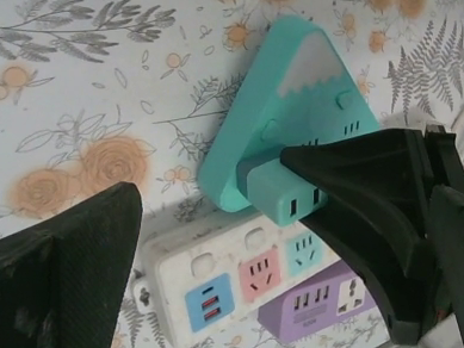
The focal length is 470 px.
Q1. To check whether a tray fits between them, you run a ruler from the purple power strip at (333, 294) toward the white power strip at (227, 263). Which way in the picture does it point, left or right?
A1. left

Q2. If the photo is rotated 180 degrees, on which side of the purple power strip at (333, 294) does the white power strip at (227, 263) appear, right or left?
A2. right

